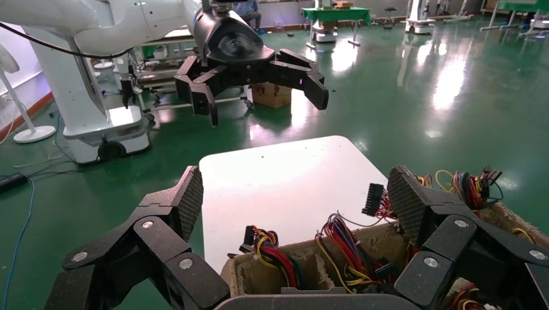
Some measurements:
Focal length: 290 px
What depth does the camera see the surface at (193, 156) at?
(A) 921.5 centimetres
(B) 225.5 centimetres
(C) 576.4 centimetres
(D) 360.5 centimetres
B
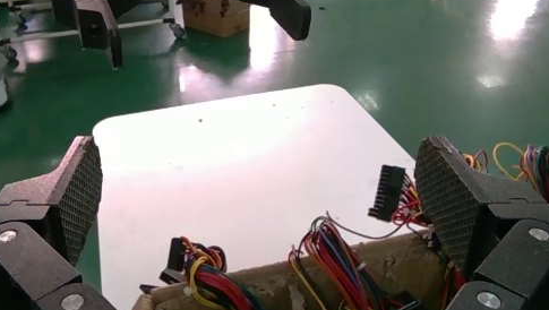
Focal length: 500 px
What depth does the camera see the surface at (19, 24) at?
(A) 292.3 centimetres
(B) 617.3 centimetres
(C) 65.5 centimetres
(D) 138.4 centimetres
A
